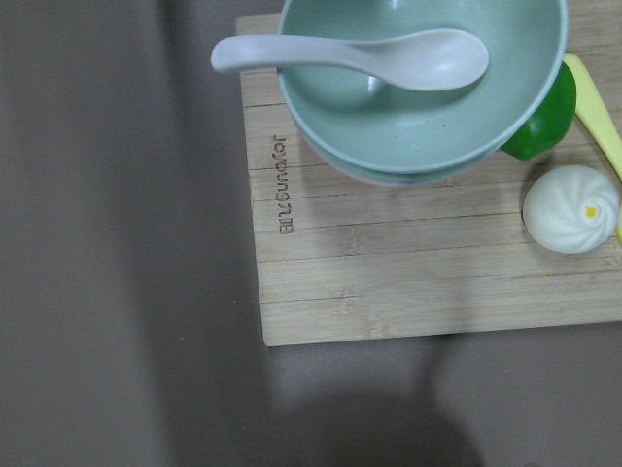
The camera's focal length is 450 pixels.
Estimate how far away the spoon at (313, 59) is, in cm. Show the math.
True size: about 14.8 cm
Edge pixels: (211, 59), (488, 59)
Apparent size = 488 - 211 = 277 px
Distance from the camera = focal length * true size / apparent size = 450 * 14.8 / 277 = 24.0 cm
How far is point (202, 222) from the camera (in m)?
0.344
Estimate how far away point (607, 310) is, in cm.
32.6
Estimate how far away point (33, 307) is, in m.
0.353
